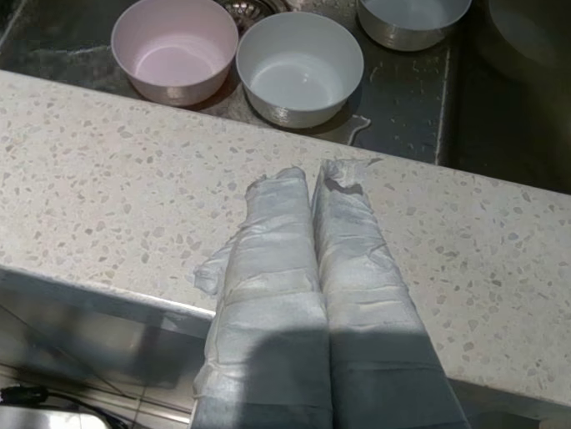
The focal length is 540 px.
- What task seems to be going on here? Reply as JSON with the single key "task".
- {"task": "handling dishes at a kitchen sink"}
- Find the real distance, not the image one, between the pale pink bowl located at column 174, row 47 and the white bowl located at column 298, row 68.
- It's about 134 mm.
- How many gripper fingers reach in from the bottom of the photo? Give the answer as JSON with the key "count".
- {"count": 2}
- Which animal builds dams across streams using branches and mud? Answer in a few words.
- The beaver
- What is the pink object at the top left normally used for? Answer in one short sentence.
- It is normally used for holding food.
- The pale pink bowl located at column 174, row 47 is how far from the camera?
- About 565 mm from the camera.
